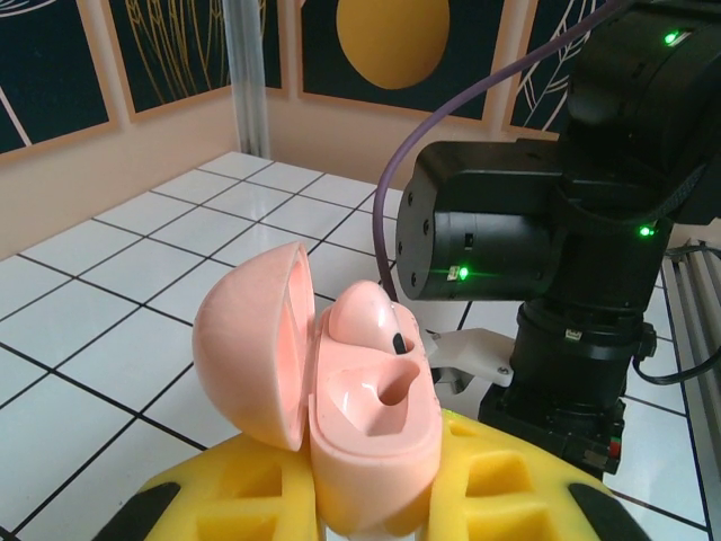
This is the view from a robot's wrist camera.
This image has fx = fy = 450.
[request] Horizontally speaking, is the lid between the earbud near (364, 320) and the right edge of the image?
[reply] No.
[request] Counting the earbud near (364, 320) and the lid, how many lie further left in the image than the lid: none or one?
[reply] None.
